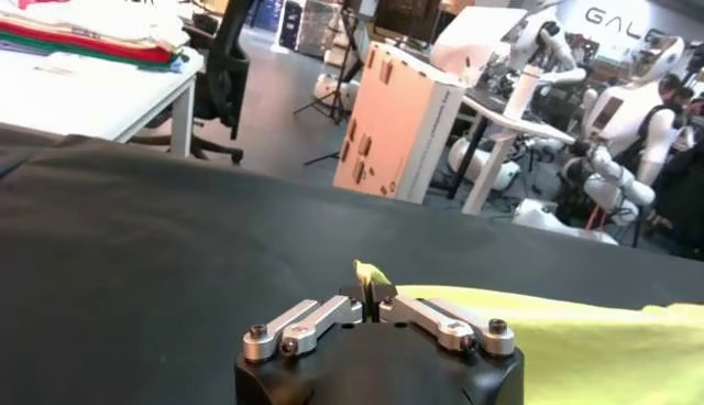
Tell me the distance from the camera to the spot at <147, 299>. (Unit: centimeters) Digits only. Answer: 26.3
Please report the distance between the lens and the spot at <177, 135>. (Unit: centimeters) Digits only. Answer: 94.8
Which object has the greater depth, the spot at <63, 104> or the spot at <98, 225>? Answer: spot at <63, 104>
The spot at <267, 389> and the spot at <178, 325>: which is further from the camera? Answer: spot at <178, 325>
